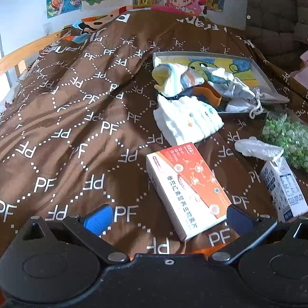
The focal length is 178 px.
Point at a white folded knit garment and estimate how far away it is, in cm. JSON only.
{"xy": [187, 122], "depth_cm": 34.5}
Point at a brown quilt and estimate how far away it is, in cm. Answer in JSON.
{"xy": [61, 133], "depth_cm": 27.9}
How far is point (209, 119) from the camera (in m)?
0.352
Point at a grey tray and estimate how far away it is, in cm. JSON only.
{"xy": [266, 78], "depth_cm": 47.5}
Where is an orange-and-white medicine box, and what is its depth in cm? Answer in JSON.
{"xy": [189, 189], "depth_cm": 23.6}
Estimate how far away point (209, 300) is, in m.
0.040
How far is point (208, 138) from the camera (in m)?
0.356
